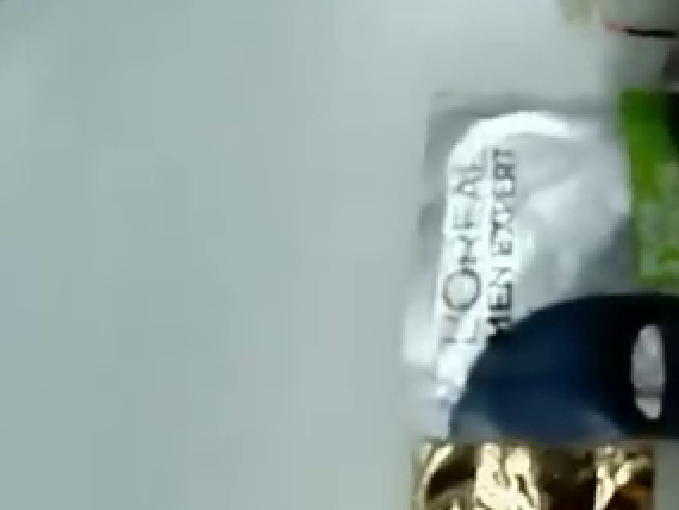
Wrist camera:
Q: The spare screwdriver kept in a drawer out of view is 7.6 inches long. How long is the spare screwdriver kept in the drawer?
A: The spare screwdriver is 7.6 inches long.
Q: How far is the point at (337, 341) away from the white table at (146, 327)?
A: 8.0 cm
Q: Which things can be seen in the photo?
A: A silver packet with printed lettering, a dark blue object with a slot, a shiny gold item and part of something green on a pale surface.
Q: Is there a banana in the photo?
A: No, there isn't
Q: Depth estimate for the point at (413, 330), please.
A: 13.9 cm
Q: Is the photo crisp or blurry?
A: Blurry
